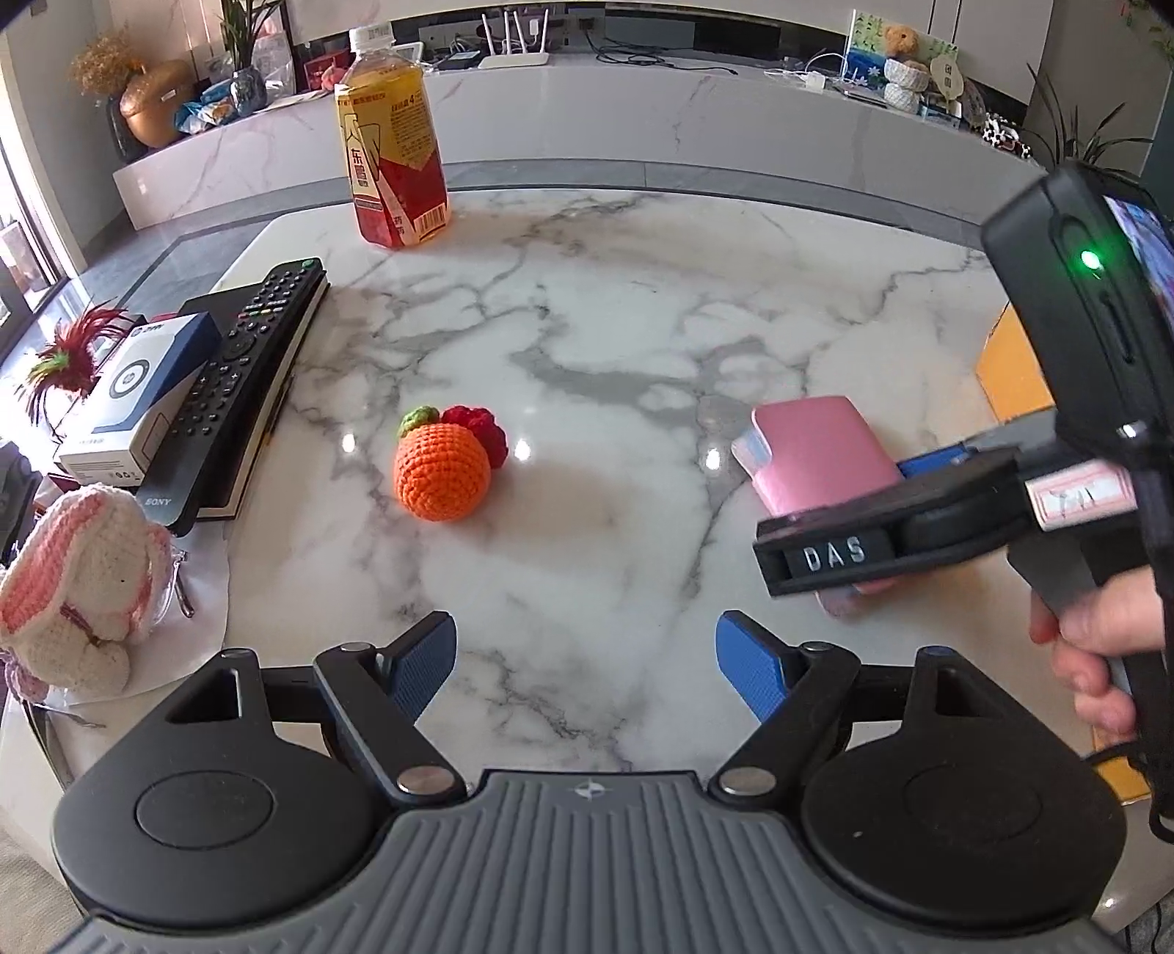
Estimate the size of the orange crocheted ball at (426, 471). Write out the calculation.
Real span ~ 4.0 cm
Endpoints: (392, 471), (490, 471)
Span in the image = 490 - 392 = 98 px
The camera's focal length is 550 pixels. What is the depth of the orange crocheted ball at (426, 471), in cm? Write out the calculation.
Distance = focal length * real span / span in the image = 550 * 4.0 / 98 = 22.4 cm
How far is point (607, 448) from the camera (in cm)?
25.7
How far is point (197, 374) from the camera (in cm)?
26.1
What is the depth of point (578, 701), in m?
0.19
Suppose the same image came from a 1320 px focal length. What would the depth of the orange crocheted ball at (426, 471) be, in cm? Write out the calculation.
Distance = focal length * real span / span in the image = 1320 * 4.0 / 98 = 53.9 cm
